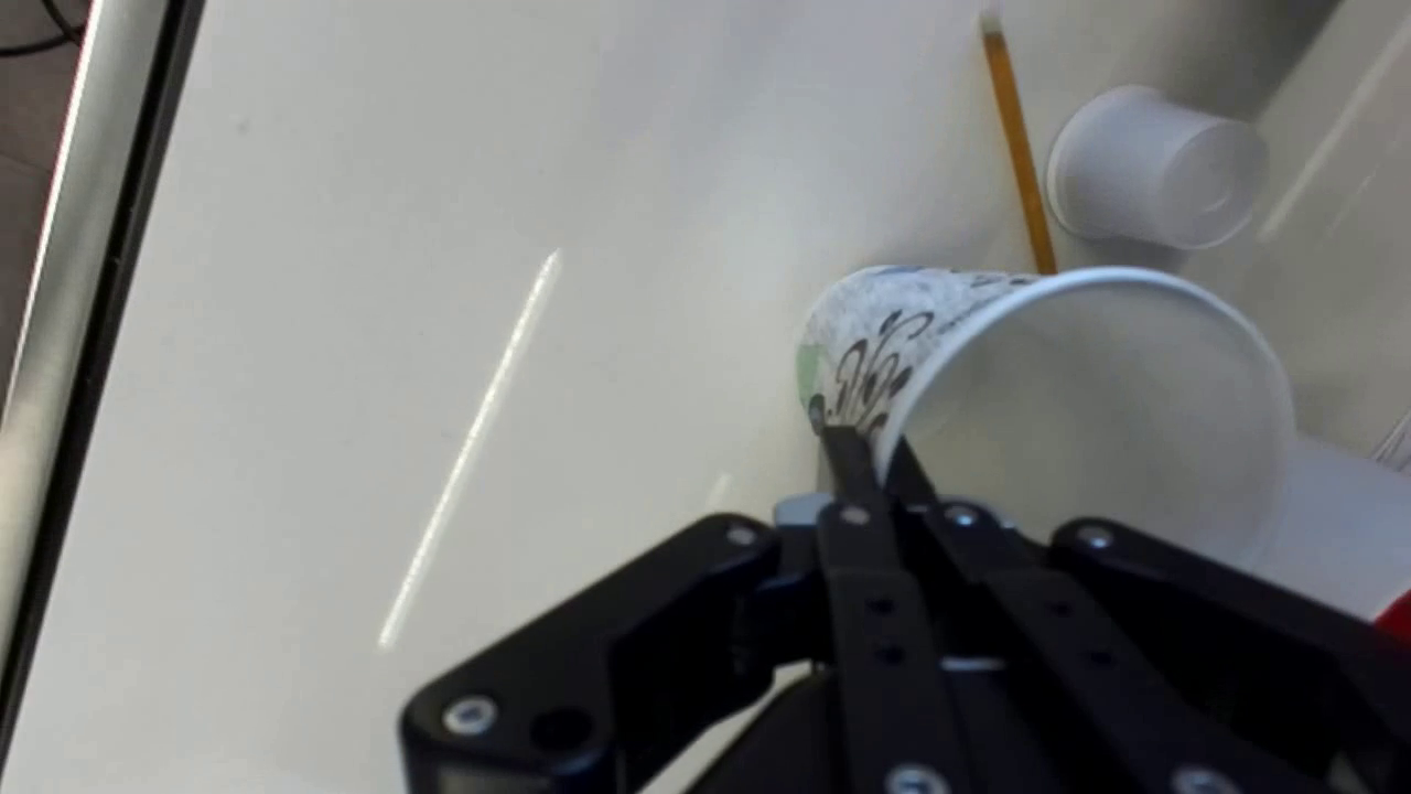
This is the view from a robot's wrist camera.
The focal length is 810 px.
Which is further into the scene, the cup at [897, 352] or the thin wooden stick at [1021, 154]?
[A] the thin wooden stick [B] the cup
[A] the thin wooden stick
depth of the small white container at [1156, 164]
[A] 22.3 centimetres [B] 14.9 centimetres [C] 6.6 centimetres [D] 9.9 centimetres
[A] 22.3 centimetres
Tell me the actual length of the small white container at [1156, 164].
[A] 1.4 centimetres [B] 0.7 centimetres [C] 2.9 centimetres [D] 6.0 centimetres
[D] 6.0 centimetres
